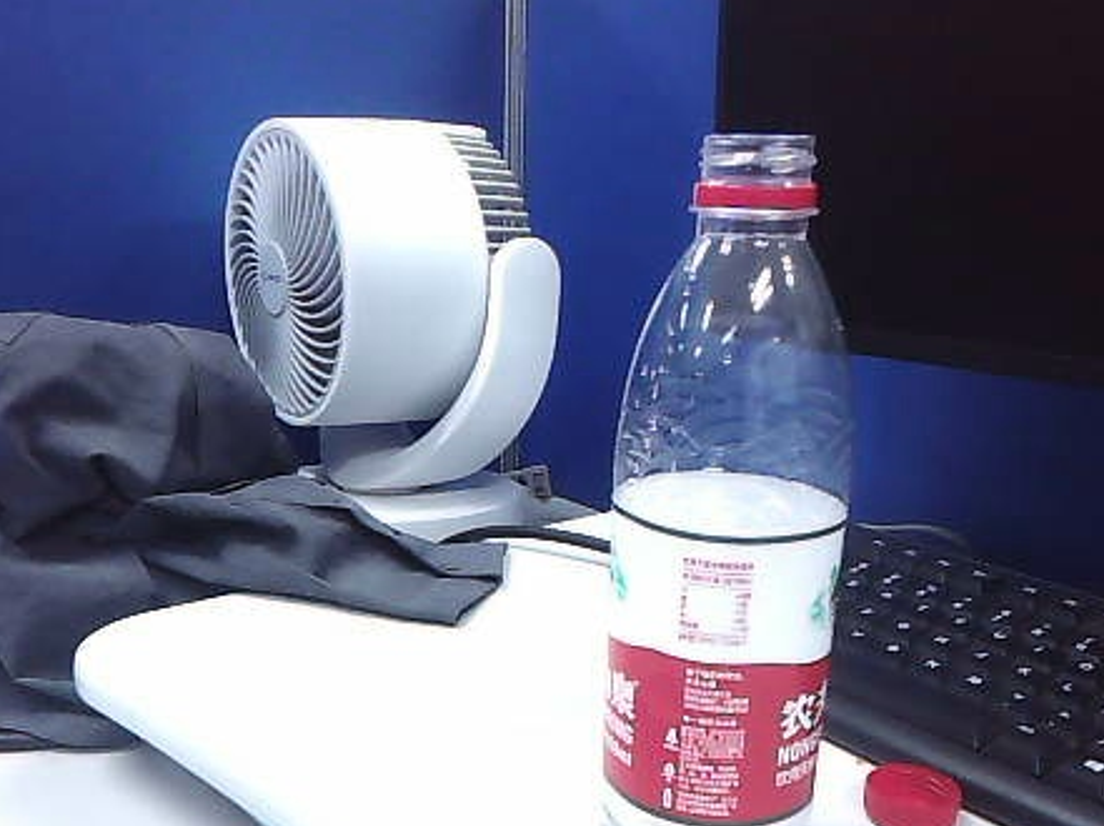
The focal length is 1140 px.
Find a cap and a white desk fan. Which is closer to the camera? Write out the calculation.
Cap: at (912, 802), depth ≈ 39.6 cm
White desk fan: at (374, 304), depth ≈ 68.3 cm
Depths: 39.6 < 68.3
Closer to the camera: cap
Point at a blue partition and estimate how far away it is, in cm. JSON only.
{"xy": [11, 126], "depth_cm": 73.3}
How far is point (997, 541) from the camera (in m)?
0.660
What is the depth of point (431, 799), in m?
0.413
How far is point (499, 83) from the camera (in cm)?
94.2
